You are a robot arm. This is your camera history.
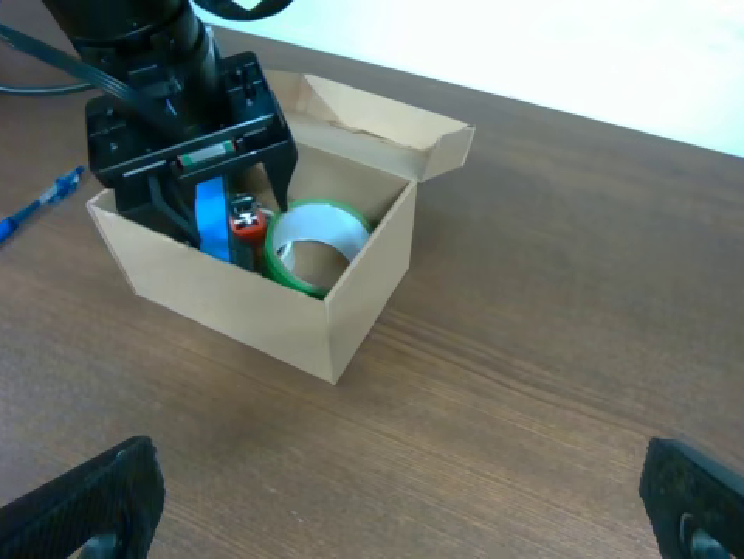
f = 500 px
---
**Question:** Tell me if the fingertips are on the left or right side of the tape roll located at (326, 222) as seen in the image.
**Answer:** Right.

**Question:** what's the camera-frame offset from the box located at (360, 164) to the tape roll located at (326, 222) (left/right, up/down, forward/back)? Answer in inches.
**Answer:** Left by 1.2 in / down by 1.7 in / forward by 0.9 in.

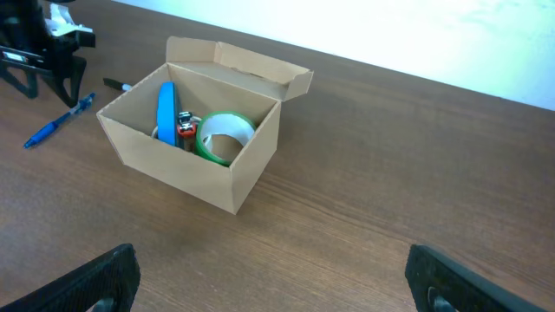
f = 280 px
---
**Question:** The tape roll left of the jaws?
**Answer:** Yes.

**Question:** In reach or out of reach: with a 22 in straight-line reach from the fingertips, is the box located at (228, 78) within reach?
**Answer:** Yes.

